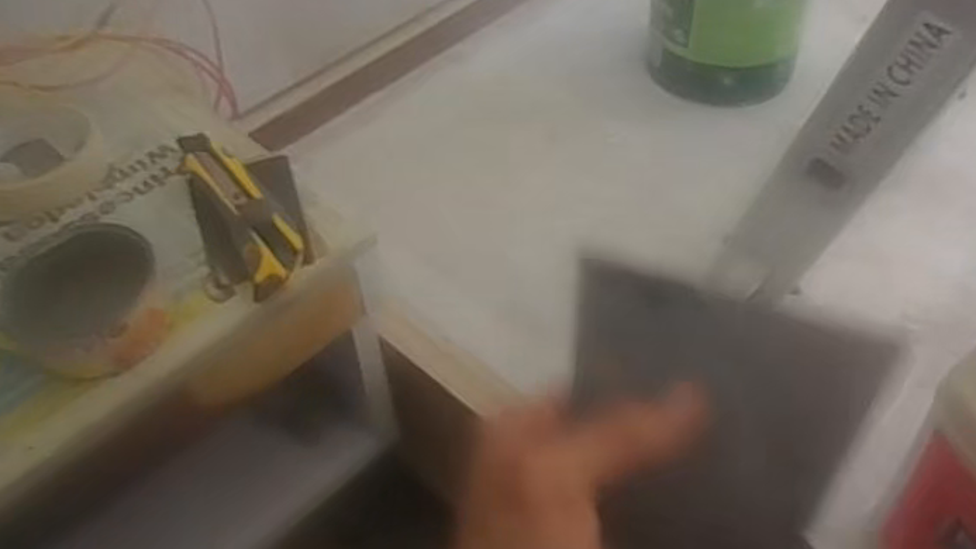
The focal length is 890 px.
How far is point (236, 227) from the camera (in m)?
0.566
